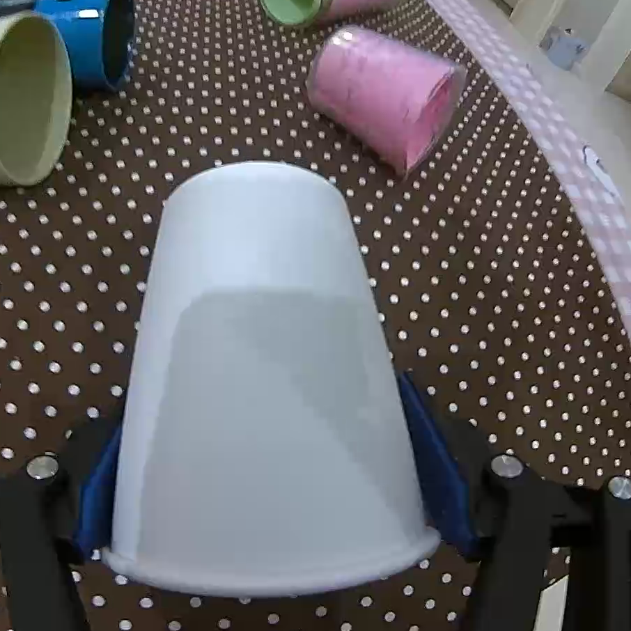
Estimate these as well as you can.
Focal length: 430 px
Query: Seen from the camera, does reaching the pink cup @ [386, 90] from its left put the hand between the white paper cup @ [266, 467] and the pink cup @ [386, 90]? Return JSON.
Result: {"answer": "yes"}
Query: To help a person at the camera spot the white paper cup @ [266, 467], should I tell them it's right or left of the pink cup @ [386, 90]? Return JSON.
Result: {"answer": "left"}
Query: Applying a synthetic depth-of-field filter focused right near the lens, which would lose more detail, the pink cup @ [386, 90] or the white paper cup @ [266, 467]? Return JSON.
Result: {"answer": "the pink cup"}
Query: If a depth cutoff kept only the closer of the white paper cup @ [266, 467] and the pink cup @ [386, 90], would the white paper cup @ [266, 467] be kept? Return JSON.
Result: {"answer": "yes"}
